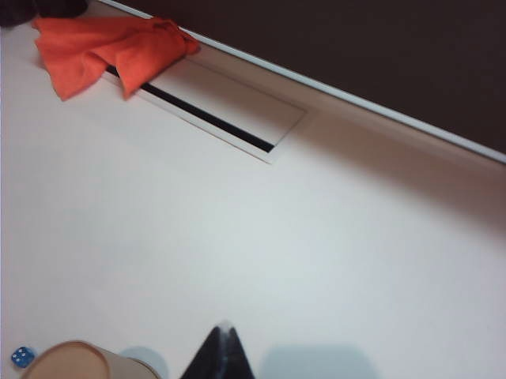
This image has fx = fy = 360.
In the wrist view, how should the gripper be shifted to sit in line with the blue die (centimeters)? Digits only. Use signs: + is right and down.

-17.7, 17.8

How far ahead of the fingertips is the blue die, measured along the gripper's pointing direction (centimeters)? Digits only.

10.5

